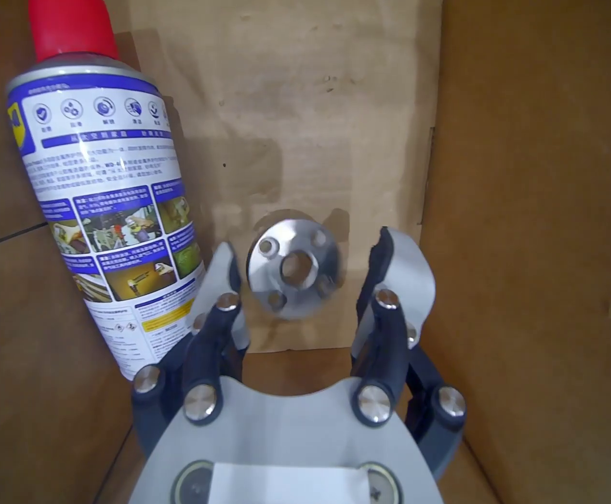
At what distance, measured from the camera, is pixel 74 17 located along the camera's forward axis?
0.072 m

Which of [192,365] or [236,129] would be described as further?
[236,129]

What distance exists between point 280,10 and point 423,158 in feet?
0.386

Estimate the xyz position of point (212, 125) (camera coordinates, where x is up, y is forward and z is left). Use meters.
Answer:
(0.075, 0.131, 0.056)

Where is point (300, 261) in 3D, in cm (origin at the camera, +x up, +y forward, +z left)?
(-0.5, 12.4, 0.3)

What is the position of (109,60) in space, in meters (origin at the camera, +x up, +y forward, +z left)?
(0.079, 0.083, 0.081)

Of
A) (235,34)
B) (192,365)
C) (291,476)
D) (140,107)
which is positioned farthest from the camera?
(235,34)

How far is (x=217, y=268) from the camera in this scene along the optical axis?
100 mm

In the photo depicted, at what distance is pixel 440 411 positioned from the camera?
63 mm

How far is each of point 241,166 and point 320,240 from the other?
0.235ft

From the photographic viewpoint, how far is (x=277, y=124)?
133mm

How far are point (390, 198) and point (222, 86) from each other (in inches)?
4.89

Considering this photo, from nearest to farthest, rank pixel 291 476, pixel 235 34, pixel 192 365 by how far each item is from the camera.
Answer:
pixel 291 476 → pixel 192 365 → pixel 235 34

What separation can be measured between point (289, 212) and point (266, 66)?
0.085 meters

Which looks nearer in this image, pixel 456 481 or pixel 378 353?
pixel 378 353

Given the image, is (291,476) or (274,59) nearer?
(291,476)

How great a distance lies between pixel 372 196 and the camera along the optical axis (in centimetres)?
15.4

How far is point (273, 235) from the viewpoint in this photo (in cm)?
11.1

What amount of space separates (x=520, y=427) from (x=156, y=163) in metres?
0.204

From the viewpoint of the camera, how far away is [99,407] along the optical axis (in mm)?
124

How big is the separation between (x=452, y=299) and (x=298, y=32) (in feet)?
0.585

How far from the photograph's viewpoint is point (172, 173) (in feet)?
0.358

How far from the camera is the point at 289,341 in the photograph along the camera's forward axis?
19.9 cm
